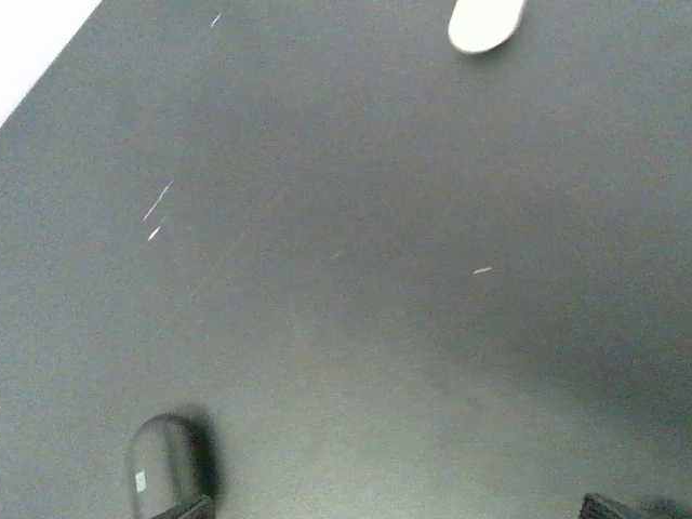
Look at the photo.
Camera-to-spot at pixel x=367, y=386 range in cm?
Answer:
25.5 cm
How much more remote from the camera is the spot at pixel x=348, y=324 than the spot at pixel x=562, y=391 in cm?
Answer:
5.5 cm
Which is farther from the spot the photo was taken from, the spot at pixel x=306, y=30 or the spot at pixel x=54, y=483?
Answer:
The spot at pixel x=306, y=30
